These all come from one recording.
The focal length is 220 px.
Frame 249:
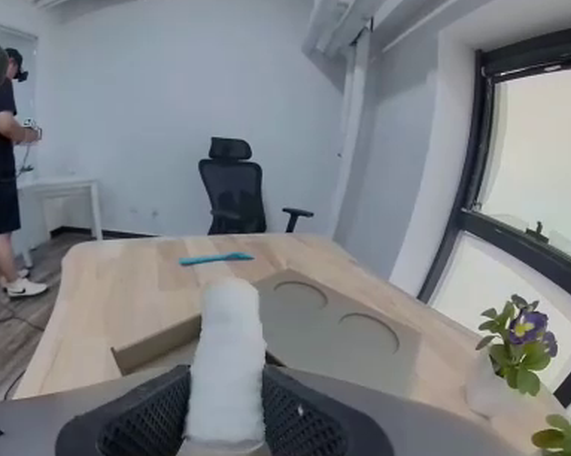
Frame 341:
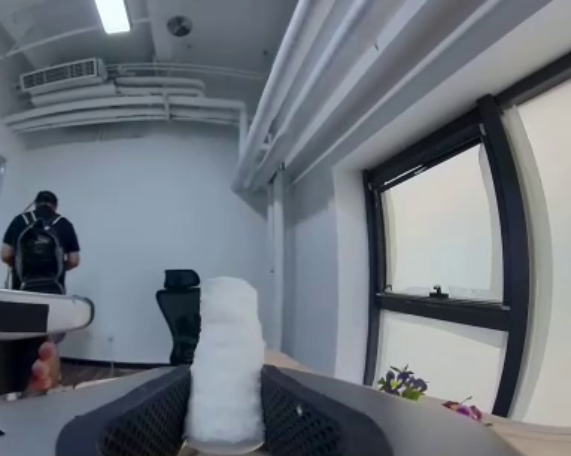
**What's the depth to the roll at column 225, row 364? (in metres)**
approximately 0.09 metres

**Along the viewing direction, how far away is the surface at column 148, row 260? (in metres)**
approximately 1.97 metres

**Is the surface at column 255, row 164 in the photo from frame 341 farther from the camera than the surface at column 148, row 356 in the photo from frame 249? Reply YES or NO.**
YES

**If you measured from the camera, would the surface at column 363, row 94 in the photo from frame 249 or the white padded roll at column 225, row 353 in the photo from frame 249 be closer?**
the white padded roll at column 225, row 353 in the photo from frame 249

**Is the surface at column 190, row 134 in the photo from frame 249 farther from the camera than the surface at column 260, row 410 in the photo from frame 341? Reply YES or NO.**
YES

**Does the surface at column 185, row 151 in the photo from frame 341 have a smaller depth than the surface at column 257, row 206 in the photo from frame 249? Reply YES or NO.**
NO

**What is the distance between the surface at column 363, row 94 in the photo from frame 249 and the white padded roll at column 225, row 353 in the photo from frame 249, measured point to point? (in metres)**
approximately 1.81 metres

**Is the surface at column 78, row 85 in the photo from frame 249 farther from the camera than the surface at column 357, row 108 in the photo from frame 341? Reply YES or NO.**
YES

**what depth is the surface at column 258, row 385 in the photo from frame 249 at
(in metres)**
approximately 0.09 metres

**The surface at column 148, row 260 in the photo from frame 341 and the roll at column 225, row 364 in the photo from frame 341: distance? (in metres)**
approximately 2.33 metres

